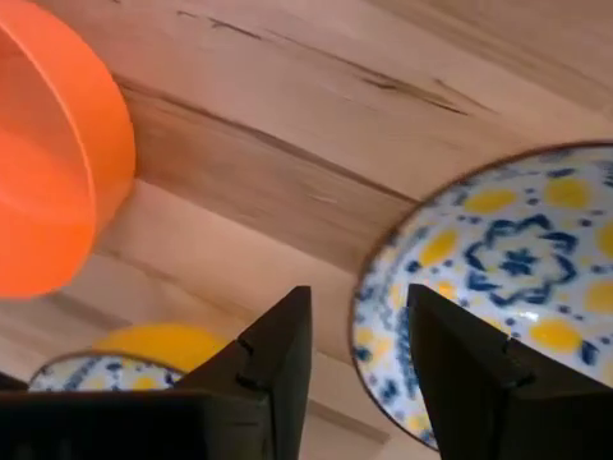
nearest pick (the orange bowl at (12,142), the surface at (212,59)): the surface at (212,59)
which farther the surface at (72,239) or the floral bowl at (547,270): the surface at (72,239)
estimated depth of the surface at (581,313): 0.161 meters
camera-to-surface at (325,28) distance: 0.141 meters
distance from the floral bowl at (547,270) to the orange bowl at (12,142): 0.234 meters
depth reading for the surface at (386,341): 0.173 meters
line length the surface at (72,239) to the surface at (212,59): 0.106 meters
